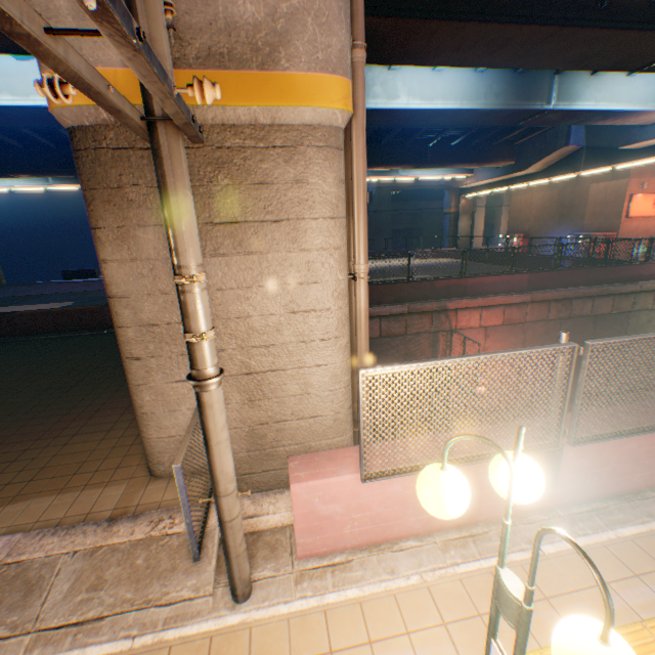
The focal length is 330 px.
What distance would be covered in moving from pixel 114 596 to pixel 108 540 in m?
0.61

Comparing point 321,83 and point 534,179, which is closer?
point 321,83

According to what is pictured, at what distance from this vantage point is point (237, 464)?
15.8 ft

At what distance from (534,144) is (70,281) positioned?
39.8m

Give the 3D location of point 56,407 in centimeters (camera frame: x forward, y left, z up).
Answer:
(684, 565, -168)

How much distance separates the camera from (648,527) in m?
3.75

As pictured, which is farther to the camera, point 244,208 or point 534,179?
point 534,179

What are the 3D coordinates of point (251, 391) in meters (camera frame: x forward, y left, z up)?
(4.53, 1.05, -0.89)

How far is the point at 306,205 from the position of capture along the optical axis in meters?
4.00

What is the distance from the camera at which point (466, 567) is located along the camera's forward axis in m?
3.41

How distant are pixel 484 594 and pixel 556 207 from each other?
35262 millimetres

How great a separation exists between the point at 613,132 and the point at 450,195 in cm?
1801

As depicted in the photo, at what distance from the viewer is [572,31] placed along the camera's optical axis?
316 inches

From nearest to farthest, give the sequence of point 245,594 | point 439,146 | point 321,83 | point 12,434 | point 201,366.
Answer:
point 201,366
point 245,594
point 321,83
point 12,434
point 439,146

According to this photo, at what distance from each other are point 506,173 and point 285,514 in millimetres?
30565

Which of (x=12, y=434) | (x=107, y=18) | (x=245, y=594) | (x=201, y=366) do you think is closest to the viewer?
(x=107, y=18)

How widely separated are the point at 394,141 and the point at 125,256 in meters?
24.3

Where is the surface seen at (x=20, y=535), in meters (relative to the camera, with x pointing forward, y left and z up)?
(3.78, 3.54, -2.40)

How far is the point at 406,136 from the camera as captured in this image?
22.5 metres

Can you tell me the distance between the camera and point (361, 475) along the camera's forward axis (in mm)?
3119

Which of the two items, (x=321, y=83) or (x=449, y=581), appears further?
(x=321, y=83)

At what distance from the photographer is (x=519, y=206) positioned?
111ft

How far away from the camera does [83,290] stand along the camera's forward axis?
949 inches
